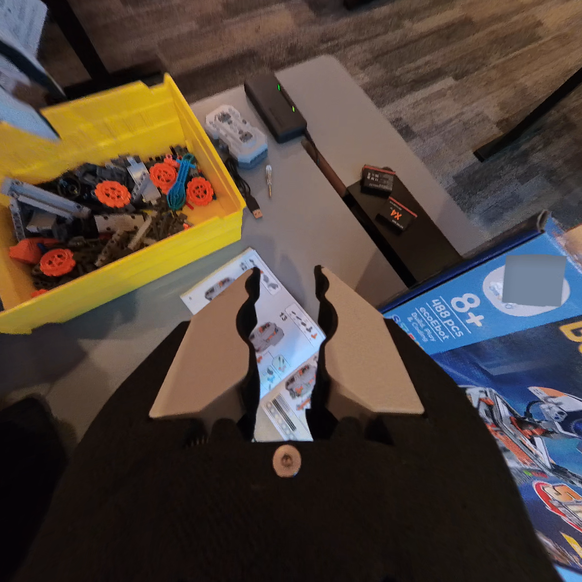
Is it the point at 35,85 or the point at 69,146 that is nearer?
the point at 69,146

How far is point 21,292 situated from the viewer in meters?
0.290

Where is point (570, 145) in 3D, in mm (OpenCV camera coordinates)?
(1703, -886, 1485)

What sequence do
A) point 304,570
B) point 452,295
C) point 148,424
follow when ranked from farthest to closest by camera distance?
point 452,295
point 148,424
point 304,570

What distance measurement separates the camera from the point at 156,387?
69mm

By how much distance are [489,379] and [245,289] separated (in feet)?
0.802

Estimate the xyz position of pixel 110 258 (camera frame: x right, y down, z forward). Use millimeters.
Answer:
(-246, -44, 333)

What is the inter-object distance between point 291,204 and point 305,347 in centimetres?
23.0

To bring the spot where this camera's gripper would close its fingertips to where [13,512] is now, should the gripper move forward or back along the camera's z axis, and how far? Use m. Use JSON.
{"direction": "forward", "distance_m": 0.105}

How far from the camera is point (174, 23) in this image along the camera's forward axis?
55.09 inches

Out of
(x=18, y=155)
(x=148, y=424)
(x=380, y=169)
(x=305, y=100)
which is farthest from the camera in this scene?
(x=305, y=100)

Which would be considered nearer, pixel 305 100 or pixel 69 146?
pixel 69 146

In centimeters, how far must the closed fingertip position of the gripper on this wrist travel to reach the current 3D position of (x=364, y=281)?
25.7

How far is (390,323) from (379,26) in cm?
231.3

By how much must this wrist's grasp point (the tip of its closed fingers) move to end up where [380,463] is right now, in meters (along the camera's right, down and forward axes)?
(0.020, 0.048, -0.104)

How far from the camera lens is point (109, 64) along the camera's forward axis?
1.288 m

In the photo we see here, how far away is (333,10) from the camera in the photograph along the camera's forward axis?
1554mm

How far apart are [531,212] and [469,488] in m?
1.876

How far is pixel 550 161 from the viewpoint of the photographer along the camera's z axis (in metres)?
1.437

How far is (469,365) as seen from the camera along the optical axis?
23.0 centimetres

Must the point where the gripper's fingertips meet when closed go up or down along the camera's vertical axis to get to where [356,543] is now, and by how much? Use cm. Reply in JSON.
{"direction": "down", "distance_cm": 5.5}

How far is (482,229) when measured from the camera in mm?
1280

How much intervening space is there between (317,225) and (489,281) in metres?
0.253

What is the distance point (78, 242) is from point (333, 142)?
1.389 ft

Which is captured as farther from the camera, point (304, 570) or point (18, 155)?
point (18, 155)

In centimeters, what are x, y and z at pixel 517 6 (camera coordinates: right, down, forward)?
(162.4, -203.9, 175.0)

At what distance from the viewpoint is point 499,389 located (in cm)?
22.0
